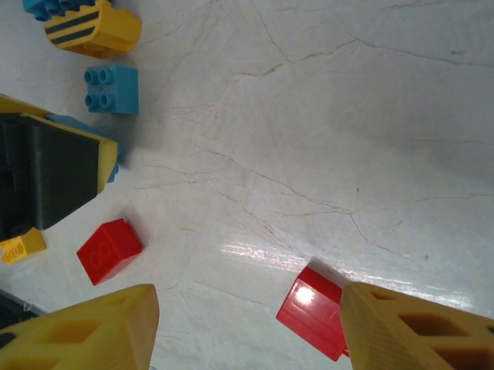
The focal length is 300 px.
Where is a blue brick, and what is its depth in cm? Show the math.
Location: (112, 84)
Endpoints: (87, 89), (137, 89)
Apparent size = 137 - 87 = 50 px
True size ~ 3.6 cm
Distance = focal length * true size / apparent size = 300 * 3.6 / 50 = 21.6 cm
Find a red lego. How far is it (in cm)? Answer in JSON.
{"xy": [109, 250], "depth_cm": 22.8}
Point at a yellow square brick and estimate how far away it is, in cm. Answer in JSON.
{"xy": [16, 248], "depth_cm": 30.4}
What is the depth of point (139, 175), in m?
0.231
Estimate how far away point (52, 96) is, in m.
0.271
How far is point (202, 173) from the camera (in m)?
0.202
